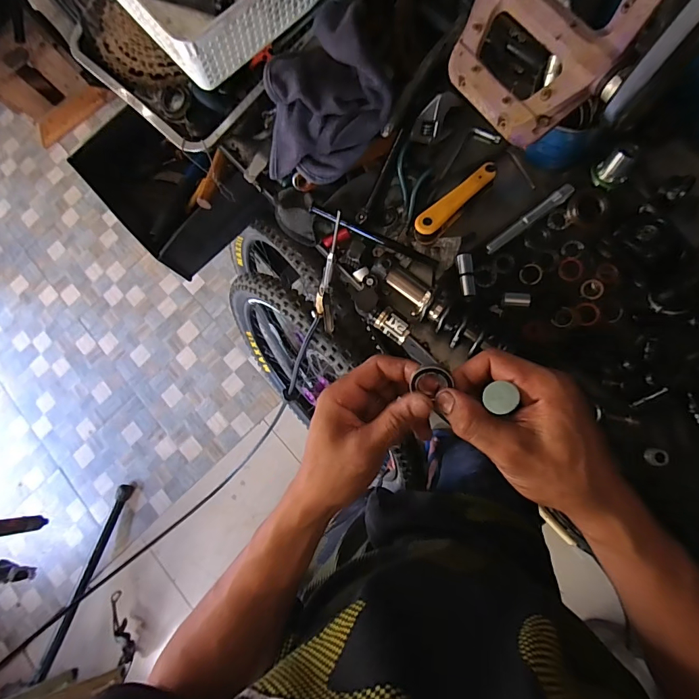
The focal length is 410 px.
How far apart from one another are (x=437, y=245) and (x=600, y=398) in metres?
0.275

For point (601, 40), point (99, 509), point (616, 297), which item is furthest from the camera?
point (99, 509)

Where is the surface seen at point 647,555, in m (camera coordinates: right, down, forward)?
(0.188, 0.130, 0.256)

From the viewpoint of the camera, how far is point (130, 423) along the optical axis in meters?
1.479

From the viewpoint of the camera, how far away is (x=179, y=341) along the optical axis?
151.5 cm

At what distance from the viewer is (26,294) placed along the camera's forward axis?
62.99 inches

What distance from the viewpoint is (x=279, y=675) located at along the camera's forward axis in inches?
10.85

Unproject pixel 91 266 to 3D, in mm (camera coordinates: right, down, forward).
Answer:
(-1007, -323, 1589)

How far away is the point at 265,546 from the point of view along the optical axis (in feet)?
1.066

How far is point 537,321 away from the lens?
0.522 metres

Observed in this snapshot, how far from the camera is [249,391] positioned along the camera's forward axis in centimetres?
144.3

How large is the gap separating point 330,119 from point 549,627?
537mm

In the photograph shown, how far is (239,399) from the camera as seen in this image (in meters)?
1.446

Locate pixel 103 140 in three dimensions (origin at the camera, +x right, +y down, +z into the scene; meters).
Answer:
(-0.478, -0.407, 0.791)

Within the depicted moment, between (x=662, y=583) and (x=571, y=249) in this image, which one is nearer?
(x=662, y=583)

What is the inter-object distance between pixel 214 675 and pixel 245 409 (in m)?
1.147

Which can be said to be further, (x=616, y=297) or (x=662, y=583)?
(x=616, y=297)

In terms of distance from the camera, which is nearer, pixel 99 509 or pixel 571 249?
pixel 571 249

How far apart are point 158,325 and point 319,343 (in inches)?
39.83

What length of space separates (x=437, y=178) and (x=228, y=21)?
0.996ft

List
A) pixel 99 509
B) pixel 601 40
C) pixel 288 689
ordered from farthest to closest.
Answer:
pixel 99 509 > pixel 288 689 > pixel 601 40

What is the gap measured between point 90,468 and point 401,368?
1.589 metres

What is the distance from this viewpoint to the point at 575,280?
52.1 cm
